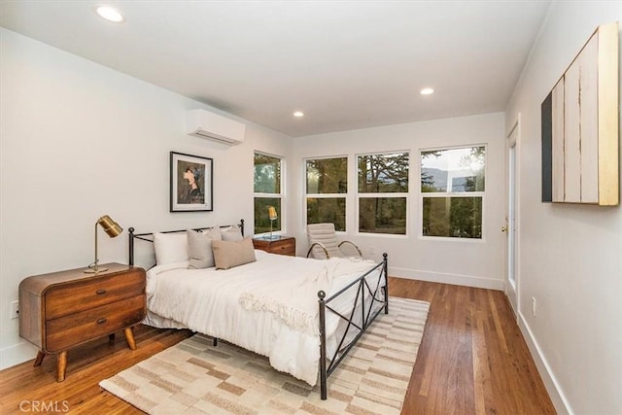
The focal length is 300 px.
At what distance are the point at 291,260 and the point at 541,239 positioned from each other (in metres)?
2.36

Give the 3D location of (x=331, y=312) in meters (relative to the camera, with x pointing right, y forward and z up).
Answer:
(0.15, 2.08, -0.74)

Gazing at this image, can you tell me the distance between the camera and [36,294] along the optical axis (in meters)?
2.08

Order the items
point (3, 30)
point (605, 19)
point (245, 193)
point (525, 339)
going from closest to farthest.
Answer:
point (605, 19) → point (3, 30) → point (525, 339) → point (245, 193)

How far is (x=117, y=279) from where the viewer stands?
96.7 inches

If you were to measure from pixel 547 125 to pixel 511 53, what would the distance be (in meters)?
1.04

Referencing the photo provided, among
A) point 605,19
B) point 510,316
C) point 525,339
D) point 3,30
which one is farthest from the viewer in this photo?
point 510,316

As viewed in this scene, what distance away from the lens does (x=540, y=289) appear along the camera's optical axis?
2.29m

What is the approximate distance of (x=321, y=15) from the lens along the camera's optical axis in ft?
6.78

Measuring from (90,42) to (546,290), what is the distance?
403 cm

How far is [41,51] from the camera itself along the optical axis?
2.45 meters

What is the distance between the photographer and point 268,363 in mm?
2340

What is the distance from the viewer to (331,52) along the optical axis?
259 cm

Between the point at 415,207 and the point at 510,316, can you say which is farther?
the point at 415,207

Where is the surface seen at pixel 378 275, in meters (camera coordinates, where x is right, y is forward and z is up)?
(0.74, 3.24, -0.74)

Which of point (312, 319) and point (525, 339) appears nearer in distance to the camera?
point (312, 319)

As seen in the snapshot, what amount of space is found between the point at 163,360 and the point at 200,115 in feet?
8.60

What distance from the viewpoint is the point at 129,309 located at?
100.0 inches

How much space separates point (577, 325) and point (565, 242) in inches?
18.9

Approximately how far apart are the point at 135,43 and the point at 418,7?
7.25 feet

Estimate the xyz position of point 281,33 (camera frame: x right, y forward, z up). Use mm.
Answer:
(-229, 2295, 1345)

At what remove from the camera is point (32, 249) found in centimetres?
239

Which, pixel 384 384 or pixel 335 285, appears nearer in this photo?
pixel 384 384
